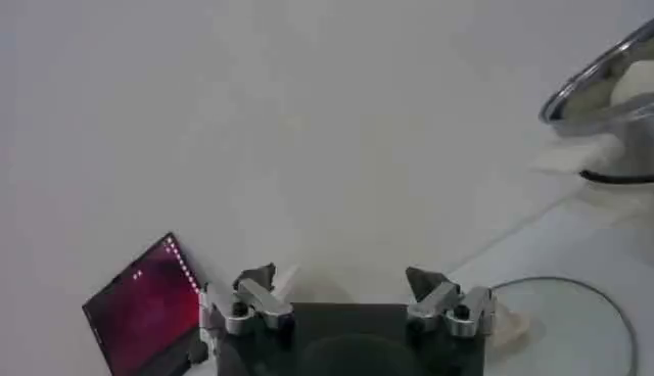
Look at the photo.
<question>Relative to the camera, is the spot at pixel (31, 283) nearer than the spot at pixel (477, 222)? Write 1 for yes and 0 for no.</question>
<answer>0</answer>
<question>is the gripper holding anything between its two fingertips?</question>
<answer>No, the gap between the fingertips is empty.</answer>
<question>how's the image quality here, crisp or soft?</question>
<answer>soft and a bit hazy</answer>
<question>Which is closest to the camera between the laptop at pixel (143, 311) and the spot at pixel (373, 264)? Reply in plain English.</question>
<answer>It looks like the spot at pixel (373, 264) is nearer.</answer>
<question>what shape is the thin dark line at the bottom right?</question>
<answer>a curved arc</answer>
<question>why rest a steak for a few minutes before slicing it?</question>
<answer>Resting lets the meat hold on to more of its juices when it's cut.</answer>
